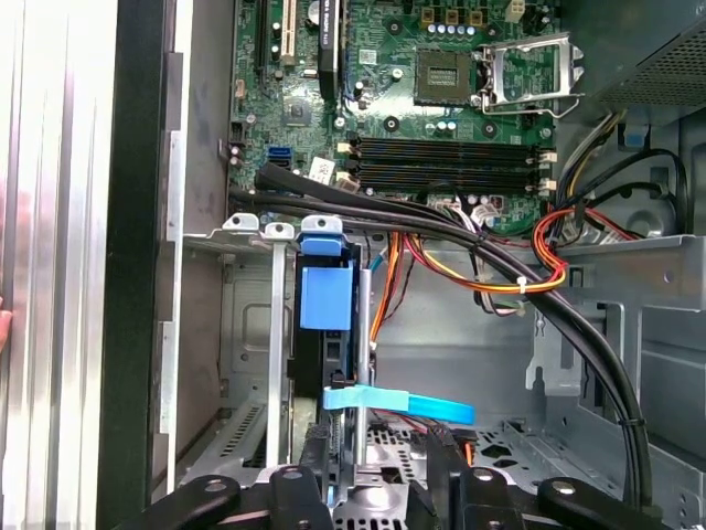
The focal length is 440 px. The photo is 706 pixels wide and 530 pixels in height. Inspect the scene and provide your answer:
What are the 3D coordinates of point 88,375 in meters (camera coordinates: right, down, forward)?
(-0.206, 0.083, 0.336)

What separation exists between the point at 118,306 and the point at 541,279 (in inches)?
8.46

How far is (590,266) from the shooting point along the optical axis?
283 mm

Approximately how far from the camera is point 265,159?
0.324m

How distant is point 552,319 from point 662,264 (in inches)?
2.40

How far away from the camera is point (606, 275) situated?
0.265 m

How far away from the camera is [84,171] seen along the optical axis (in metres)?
0.339

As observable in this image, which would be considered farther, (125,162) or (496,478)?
(125,162)

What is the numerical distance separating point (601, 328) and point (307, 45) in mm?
315

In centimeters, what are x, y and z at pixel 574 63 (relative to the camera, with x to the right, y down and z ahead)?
(15.8, -14.8, 30.9)

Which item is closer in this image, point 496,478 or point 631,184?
point 496,478

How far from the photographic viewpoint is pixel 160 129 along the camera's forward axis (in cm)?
16.9

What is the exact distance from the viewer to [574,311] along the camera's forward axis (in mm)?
238

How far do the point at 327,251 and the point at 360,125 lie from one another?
0.178m

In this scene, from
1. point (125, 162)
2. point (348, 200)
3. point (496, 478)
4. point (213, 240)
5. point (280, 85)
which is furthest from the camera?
point (280, 85)

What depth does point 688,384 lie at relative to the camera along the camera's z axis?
0.255 metres

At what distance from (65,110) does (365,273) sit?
0.300 m

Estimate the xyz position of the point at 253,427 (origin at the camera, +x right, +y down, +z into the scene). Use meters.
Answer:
(-0.063, 0.099, 0.273)

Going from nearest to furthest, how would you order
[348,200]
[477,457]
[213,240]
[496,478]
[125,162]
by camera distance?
1. [496,478]
2. [125,162]
3. [213,240]
4. [348,200]
5. [477,457]

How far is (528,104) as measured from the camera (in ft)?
1.072

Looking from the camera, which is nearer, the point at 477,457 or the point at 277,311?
the point at 277,311

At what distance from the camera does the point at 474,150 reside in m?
0.327

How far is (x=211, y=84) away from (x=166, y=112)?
0.416 feet
